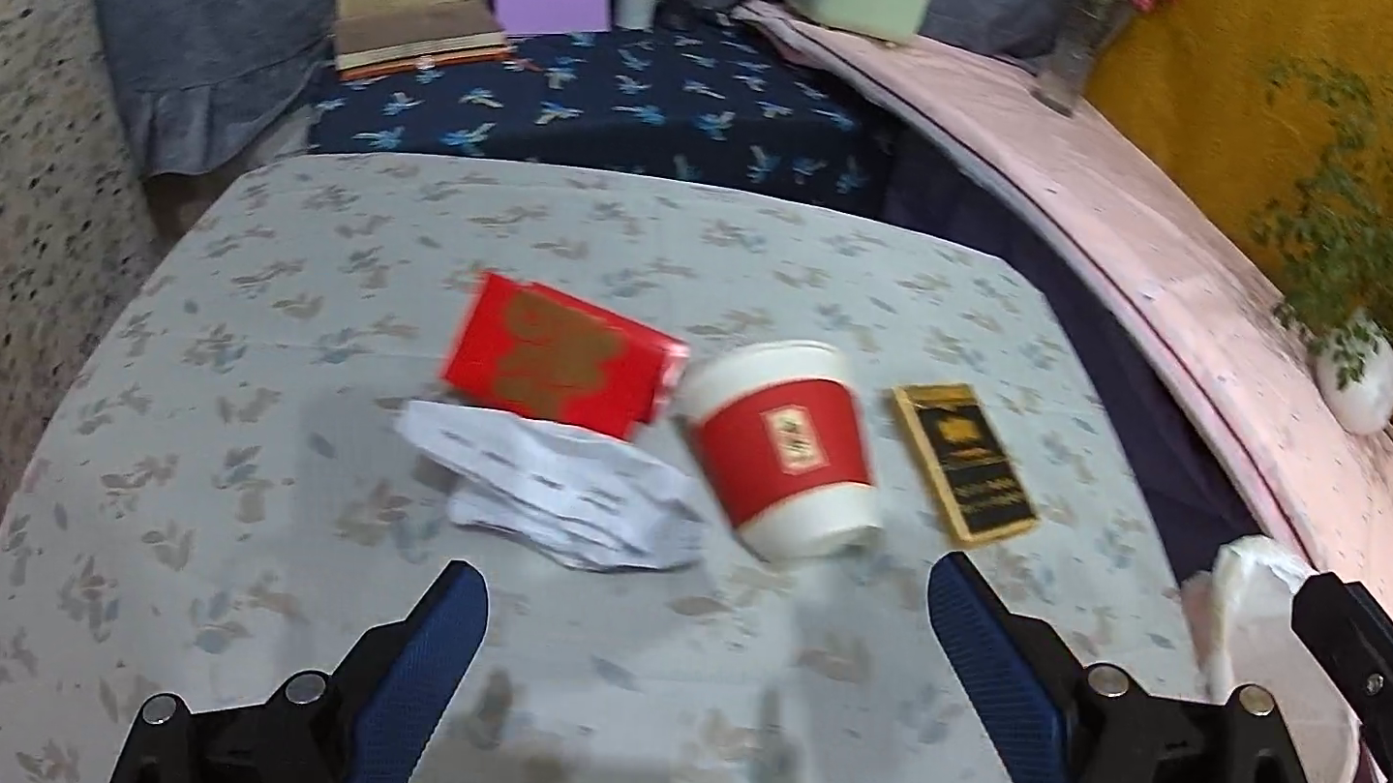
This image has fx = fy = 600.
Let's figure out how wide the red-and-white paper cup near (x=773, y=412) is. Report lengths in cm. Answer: Around 6.8 cm, I'd say.
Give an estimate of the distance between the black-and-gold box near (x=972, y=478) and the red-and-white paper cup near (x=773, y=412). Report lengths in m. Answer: Close to 0.117 m.
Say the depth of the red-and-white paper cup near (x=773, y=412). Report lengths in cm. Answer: The red-and-white paper cup near (x=773, y=412) sits about 23.9 cm away.
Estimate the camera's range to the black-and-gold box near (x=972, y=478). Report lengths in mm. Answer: About 275 mm from the camera.
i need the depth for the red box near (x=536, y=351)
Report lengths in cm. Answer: 24.5 cm or so.
